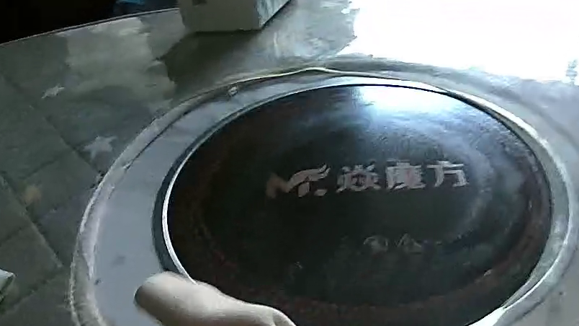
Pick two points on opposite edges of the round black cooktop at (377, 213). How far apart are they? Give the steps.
Real span ≈ 21.2 cm
Edge pixels: (164, 213), (551, 213)
Span in the image = 551 − 164 = 387 px
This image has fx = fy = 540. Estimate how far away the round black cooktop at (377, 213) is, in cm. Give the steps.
Depth = focal length × real span / span in the image = 540 × 21.2 / 387 = 29.6 cm
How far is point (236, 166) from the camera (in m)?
0.32
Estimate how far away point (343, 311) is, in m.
0.23
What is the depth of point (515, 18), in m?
0.47
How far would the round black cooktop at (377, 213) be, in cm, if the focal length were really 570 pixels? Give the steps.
Depth = focal length × real span / span in the image = 570 × 21.2 / 387 = 31.2 cm
